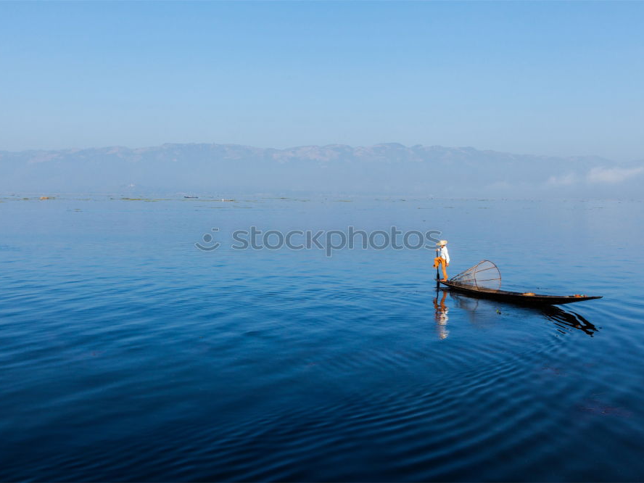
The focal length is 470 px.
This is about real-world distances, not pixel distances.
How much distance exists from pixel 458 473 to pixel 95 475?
28.4ft

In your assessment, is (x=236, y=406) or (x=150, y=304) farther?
(x=150, y=304)

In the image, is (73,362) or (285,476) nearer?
(285,476)

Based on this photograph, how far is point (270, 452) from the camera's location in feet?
39.9

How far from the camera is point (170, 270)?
134 ft

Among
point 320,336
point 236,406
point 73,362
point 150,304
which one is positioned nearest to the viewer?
point 236,406

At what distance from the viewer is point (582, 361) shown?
1961cm

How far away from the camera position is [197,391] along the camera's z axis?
15887mm

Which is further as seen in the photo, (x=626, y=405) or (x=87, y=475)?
(x=626, y=405)

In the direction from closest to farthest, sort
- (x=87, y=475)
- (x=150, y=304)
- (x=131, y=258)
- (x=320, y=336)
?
(x=87, y=475) < (x=320, y=336) < (x=150, y=304) < (x=131, y=258)

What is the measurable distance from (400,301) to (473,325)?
657 centimetres

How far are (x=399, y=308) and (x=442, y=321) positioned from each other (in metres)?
3.62

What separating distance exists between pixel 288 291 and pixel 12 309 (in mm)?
16473

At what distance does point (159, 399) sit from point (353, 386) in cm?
655

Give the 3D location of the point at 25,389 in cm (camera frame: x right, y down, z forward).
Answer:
(-987, 495, 1555)

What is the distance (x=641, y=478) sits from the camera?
1143cm

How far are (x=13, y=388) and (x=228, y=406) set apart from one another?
7.41 metres

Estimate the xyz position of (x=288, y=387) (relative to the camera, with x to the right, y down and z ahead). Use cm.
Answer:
(-118, 511, 1635)

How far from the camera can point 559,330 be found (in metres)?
24.6

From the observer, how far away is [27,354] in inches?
741

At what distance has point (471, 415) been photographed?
14.5 metres

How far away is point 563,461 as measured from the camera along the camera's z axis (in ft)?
39.4

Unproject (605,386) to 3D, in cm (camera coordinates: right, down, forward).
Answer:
(1012, 520, 1683)
